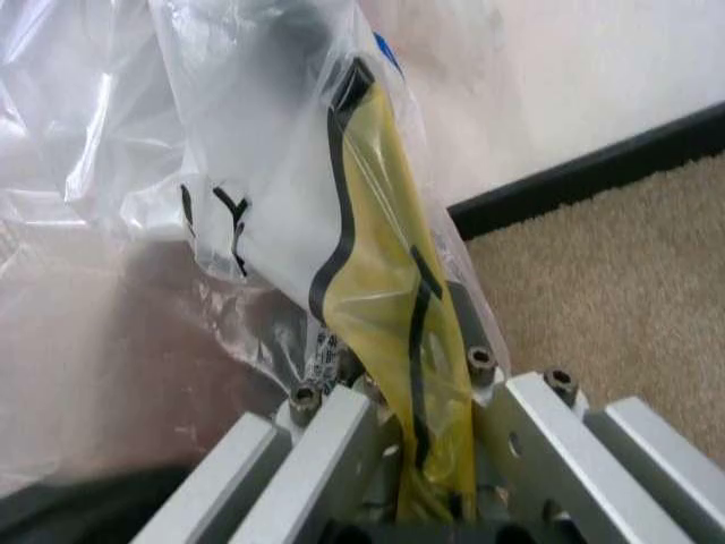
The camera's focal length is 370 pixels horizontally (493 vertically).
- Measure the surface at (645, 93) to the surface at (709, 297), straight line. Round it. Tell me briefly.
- Just about 0.16 meters.
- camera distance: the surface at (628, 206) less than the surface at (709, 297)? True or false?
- False
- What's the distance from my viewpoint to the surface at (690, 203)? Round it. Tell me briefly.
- Estimated at 0.38 meters.
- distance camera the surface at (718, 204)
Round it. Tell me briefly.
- 0.36 meters or so.
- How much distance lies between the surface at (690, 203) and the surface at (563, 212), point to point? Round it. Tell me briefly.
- Looks like 0.12 meters.
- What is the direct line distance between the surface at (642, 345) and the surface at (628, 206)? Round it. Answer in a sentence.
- That's roughly 0.13 meters.
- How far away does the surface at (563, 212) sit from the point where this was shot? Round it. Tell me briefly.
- 0.44 meters.
